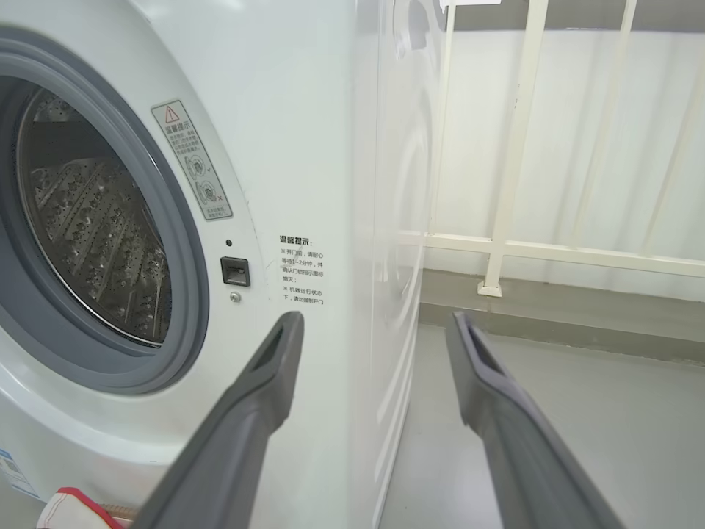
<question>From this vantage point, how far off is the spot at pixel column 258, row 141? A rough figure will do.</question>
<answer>around 204 millimetres</answer>
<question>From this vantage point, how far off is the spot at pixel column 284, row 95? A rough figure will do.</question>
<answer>around 191 millimetres</answer>
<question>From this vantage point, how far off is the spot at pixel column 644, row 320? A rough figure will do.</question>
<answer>around 933 millimetres</answer>
